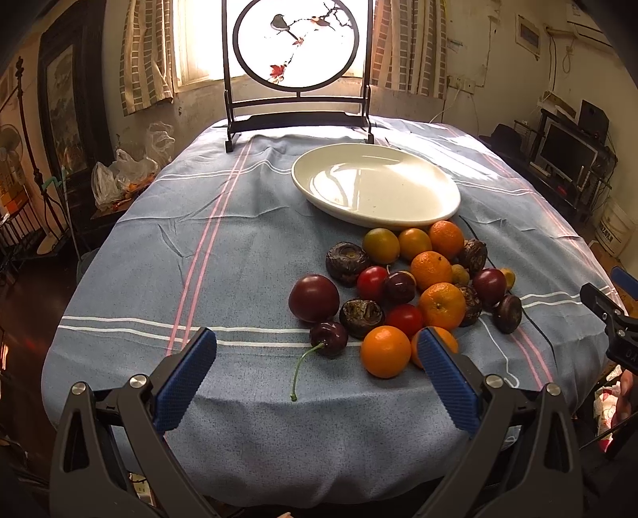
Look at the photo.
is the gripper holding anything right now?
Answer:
no, the gripper's blue-padded jaws are open and empty.
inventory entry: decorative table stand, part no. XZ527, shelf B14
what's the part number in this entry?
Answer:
the part number is XZ527.
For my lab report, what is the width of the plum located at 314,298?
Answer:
1.6 inches
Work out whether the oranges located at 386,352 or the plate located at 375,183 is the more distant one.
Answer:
The plate
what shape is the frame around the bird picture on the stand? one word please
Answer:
round
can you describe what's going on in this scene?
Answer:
a table covered with a blue striped cloth has a pile of mixed fruit on it, next to an empty white dish and a decorative stand with a bird picture. robot gripper arms reach in from the edges of the view. behind the table there's a bright window with curtains and a somewhat cluttered room.
